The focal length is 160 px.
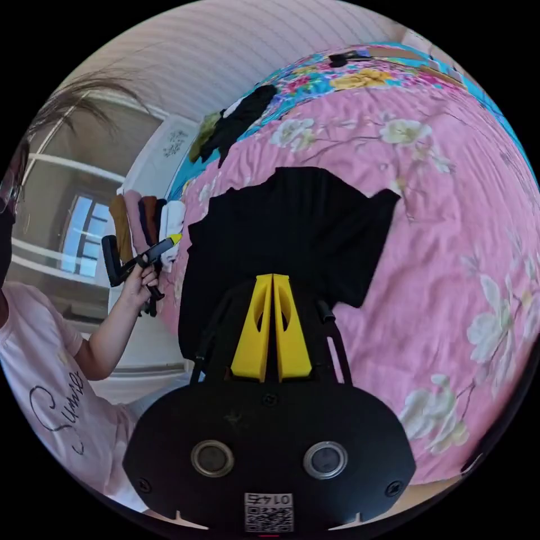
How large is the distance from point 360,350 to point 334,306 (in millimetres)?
58

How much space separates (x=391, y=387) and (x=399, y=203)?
210 mm

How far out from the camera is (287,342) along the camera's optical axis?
0.069 m

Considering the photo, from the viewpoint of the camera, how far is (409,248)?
0.426ft

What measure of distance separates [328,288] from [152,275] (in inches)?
15.04

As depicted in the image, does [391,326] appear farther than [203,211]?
No

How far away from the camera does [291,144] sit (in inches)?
10.29

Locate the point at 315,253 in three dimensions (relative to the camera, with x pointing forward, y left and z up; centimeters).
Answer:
(20.2, -6.1, 2.9)

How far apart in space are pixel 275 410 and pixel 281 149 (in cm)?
40.0

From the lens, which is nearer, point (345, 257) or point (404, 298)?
point (404, 298)

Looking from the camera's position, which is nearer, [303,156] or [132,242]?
[303,156]

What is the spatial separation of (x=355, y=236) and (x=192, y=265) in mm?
417

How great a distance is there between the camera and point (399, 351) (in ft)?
0.381

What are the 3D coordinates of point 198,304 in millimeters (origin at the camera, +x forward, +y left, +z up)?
(377, 182, -75)

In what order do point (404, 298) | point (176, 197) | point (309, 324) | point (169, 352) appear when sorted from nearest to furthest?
1. point (309, 324)
2. point (404, 298)
3. point (176, 197)
4. point (169, 352)

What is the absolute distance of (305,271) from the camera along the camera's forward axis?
0.206 metres

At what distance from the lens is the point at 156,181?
98.5cm

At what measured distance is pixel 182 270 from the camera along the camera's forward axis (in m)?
0.502

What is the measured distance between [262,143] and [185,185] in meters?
0.701

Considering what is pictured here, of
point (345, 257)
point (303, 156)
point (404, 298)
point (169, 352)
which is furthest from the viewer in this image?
point (169, 352)

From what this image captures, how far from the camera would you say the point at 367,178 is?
6.57 inches

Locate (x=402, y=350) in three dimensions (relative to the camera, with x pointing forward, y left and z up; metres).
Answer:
(0.114, -0.135, -0.076)

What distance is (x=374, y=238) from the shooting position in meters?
0.156
